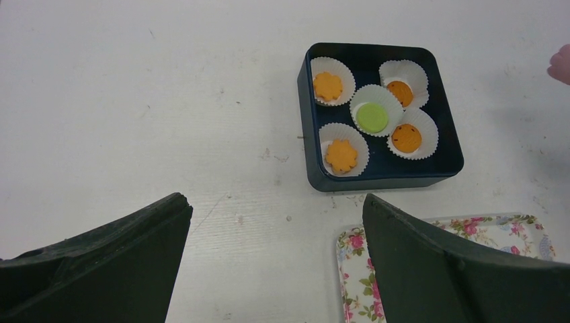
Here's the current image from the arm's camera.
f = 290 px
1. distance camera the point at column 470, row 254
Depth: 7.2 cm.
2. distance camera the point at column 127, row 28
Depth: 40.5 cm.
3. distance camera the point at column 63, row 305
Depth: 6.5 cm.
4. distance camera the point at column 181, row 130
Depth: 37.0 cm.
